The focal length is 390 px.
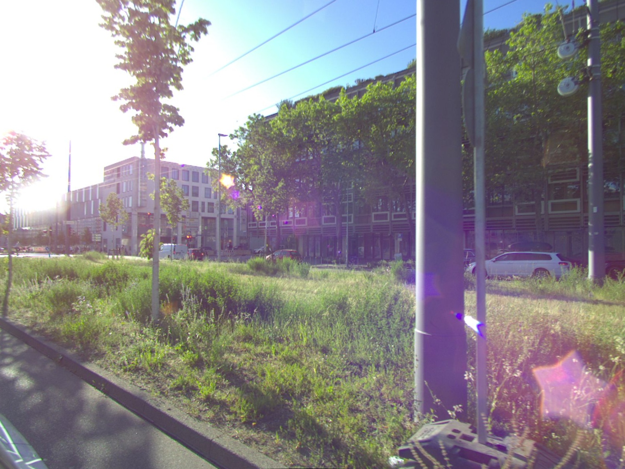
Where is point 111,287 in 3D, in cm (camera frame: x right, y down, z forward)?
(-507, 130, 983)

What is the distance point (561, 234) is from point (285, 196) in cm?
2569

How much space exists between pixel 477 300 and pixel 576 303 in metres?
2.13

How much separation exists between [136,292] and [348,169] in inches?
1149

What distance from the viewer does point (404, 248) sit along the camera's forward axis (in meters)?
47.6

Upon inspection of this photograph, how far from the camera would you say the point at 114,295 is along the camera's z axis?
9193mm

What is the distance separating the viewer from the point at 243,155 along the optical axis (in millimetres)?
44953

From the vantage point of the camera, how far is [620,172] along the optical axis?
1044 inches

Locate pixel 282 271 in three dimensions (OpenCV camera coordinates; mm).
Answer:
(-1343, 1572, 17322)

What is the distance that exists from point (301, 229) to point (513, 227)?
25717mm

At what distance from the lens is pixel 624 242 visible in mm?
30404

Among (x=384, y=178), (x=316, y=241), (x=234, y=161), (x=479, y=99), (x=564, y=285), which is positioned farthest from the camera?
(x=316, y=241)

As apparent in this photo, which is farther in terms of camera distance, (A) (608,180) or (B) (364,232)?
(B) (364,232)

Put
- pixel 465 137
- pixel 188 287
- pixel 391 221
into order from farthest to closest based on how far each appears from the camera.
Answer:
pixel 391 221
pixel 188 287
pixel 465 137

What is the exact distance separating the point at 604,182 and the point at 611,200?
155 centimetres

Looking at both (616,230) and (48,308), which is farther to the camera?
(616,230)

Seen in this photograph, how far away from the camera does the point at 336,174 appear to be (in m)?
39.6

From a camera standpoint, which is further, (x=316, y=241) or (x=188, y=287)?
(x=316, y=241)

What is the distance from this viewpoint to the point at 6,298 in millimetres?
9637

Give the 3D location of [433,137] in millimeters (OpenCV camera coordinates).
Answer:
(896, -695, 2885)

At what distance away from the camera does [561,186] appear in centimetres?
3333

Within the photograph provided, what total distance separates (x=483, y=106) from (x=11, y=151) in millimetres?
15045

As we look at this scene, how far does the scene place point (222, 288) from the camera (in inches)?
284
